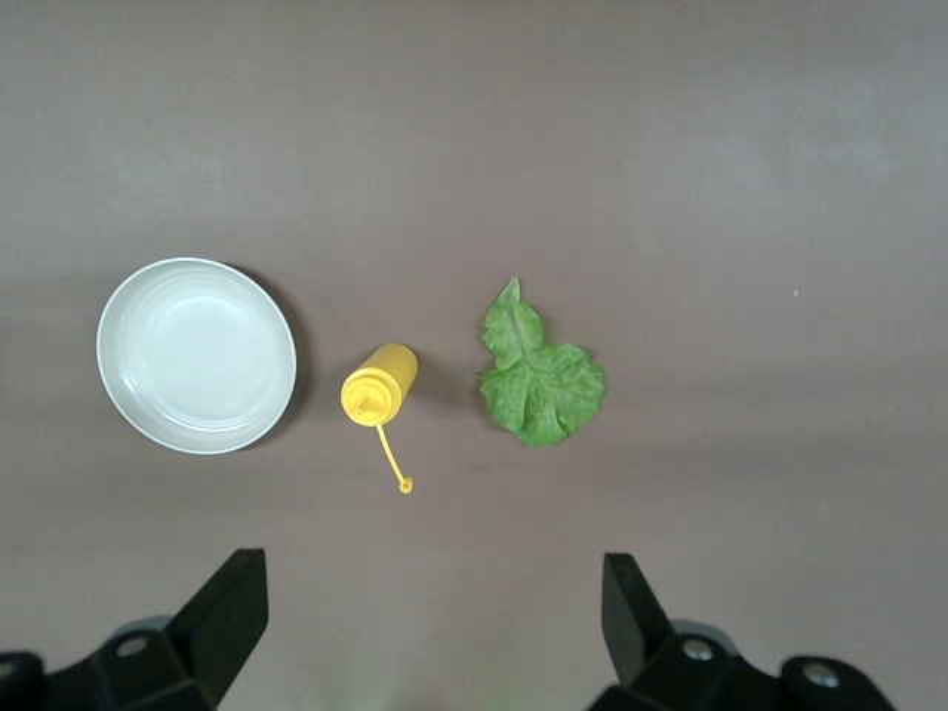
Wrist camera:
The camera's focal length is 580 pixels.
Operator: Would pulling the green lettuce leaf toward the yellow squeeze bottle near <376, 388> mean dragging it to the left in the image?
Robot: Yes
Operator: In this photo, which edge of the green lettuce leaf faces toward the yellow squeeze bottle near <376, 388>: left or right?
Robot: Left
